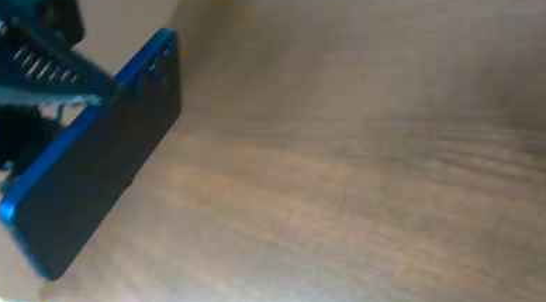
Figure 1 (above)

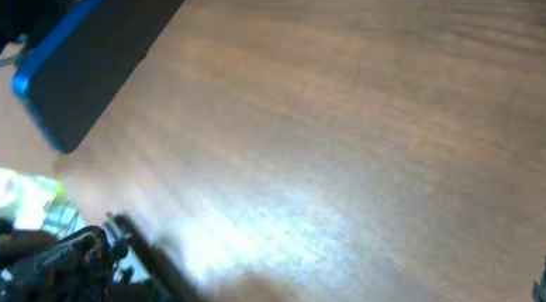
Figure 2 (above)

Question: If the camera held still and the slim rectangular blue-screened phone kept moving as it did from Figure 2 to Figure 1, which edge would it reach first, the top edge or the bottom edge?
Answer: The bottom edge.

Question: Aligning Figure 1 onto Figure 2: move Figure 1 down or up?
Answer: Up.

